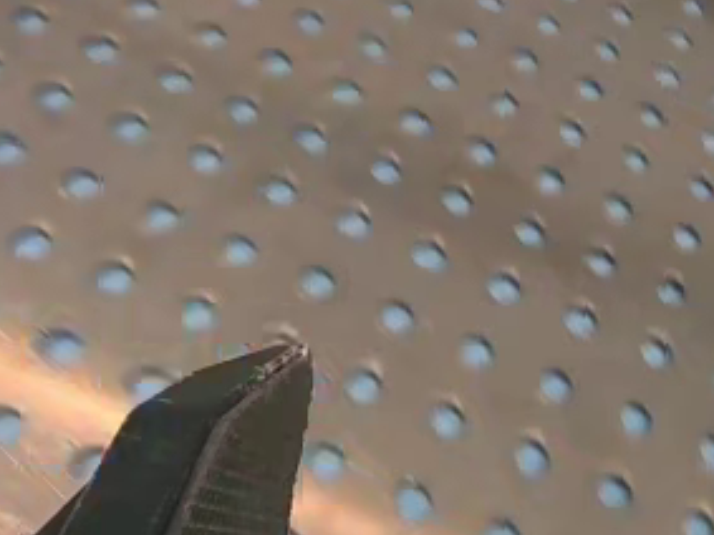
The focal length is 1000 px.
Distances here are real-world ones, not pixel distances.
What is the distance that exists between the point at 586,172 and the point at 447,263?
5.1cm

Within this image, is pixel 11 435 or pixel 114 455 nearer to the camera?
pixel 114 455

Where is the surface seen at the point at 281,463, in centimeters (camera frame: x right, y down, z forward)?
(-0.7, 1.8, 9.5)

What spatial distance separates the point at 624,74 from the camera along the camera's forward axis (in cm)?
27.6

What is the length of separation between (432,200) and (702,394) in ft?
0.253

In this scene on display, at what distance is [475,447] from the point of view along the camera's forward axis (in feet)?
0.662

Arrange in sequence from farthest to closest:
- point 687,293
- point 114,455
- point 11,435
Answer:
point 687,293
point 11,435
point 114,455

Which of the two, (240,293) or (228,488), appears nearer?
(228,488)

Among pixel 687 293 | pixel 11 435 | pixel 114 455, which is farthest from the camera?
pixel 687 293

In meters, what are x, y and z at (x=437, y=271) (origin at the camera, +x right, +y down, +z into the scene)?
(0.019, 0.001, 0.226)

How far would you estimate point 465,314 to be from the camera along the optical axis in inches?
8.67

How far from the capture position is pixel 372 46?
26.9 centimetres

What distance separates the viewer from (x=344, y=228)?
0.753ft

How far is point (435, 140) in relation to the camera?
0.249m

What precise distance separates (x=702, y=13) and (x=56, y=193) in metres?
0.196

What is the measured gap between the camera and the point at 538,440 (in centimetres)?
20.5

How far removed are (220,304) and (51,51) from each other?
81 millimetres

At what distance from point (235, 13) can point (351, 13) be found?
0.031 m

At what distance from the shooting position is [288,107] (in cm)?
24.8

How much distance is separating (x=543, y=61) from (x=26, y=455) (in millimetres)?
167

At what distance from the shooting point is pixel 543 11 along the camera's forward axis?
0.285 m

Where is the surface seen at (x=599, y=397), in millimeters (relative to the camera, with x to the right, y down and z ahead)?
(53, 28, 212)

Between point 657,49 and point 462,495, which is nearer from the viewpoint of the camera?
point 462,495
